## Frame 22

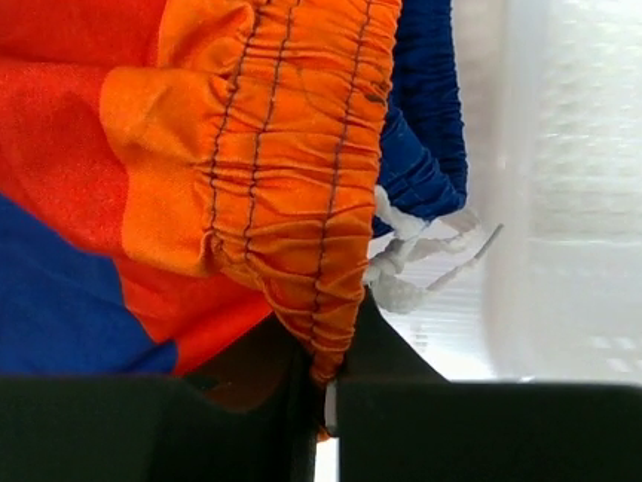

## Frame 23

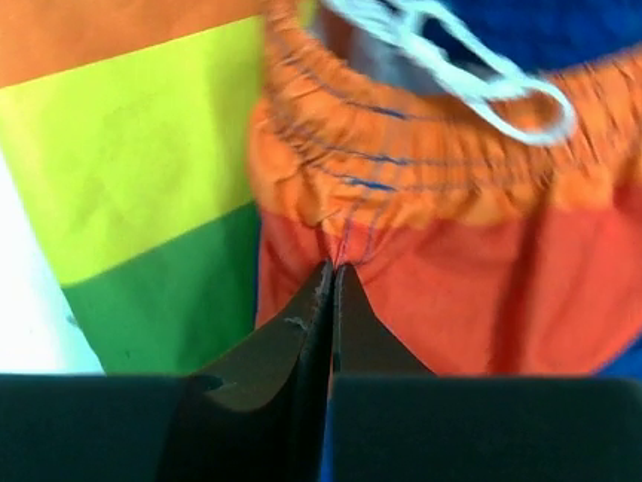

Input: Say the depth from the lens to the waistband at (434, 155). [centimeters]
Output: 19.3 centimetres
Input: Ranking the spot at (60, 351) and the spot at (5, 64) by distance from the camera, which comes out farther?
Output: the spot at (60, 351)
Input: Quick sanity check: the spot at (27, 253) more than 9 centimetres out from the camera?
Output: yes
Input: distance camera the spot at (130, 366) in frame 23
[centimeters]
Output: 22.4 centimetres
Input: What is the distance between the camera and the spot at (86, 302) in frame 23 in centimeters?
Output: 21.6 centimetres
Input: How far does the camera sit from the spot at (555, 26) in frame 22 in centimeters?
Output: 25.6 centimetres
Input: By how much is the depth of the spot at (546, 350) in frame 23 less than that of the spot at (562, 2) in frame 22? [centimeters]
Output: 3.5 centimetres
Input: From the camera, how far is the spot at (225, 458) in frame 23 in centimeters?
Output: 4.8 centimetres
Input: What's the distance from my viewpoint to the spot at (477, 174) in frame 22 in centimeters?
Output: 26.9 centimetres
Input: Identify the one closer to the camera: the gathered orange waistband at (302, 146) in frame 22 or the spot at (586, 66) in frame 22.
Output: the gathered orange waistband at (302, 146) in frame 22
